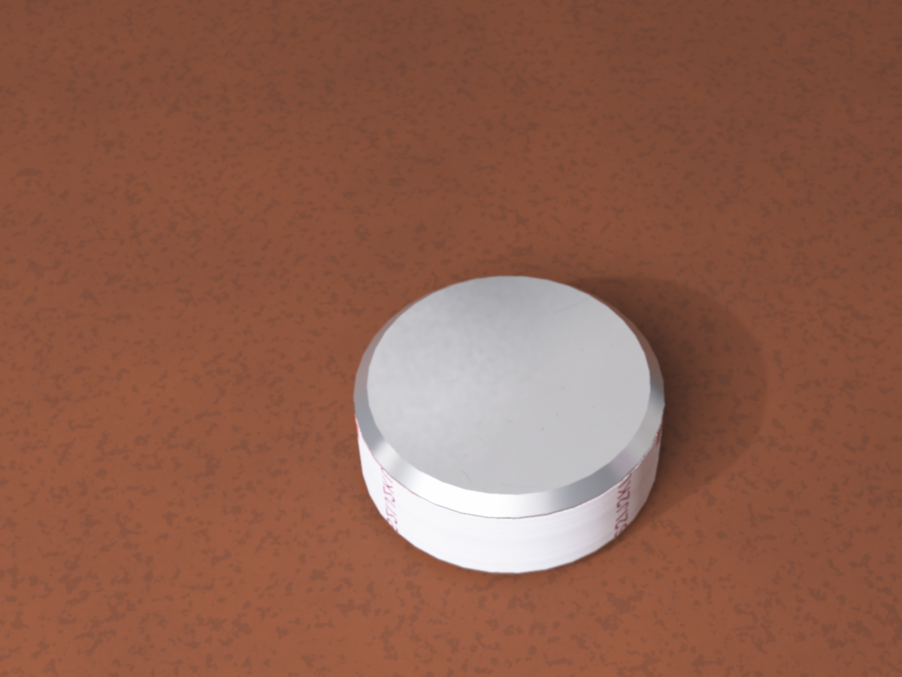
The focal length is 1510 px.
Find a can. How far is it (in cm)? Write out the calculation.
Position in the image: (509, 423)
Endpoints: (356, 425), (661, 425)
Apparent span = 661 − 356 = 305 px
Physical span ≈ 8.2 cm
Distance = focal length × physical span ÷ apparent span = 1510 × 8.2 ÷ 305 = 40.6 cm
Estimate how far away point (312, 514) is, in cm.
42.6
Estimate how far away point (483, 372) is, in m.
0.413
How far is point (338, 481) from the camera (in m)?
0.433
